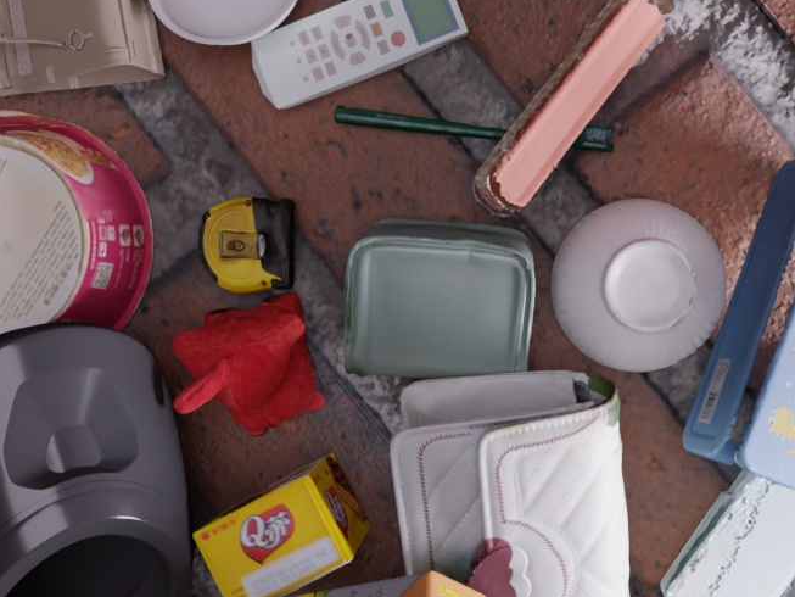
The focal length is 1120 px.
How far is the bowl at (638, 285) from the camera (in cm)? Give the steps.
Edge pixels: (551, 285), (726, 285)
True size: about 11.5 cm
Size in pixels = 726 - 551 = 175 px
Distance from the camera = focal length * true size / size in pixels = 1120 * 11.5 / 175 = 73.6 cm
